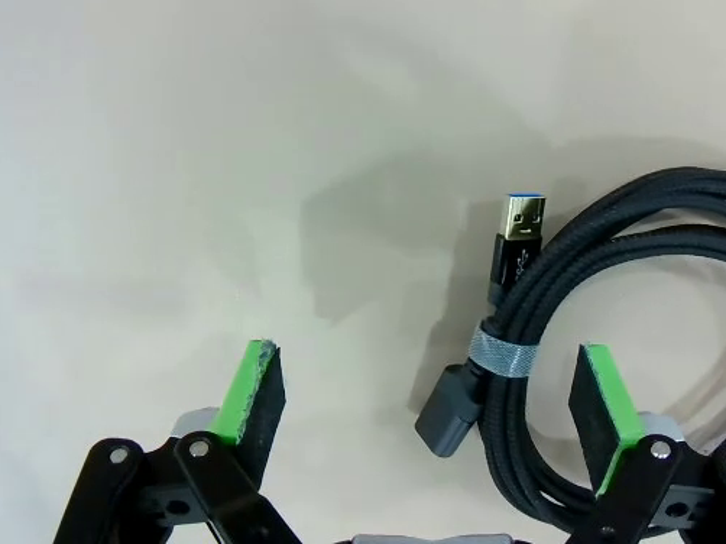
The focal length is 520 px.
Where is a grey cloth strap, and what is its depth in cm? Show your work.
Pixel: (505, 359)
Edges: (470, 345), (533, 366)
Span in pixels = sqrt((533 - 470)^2 + (366 - 345)^2) = 66 px
Physical span ≈ 2.0 cm
Depth = focal length * physical span / span in pixels = 520 * 2.0 / 66 = 15.8 cm
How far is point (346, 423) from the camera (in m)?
0.182
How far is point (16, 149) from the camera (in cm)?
16.7
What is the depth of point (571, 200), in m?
0.154
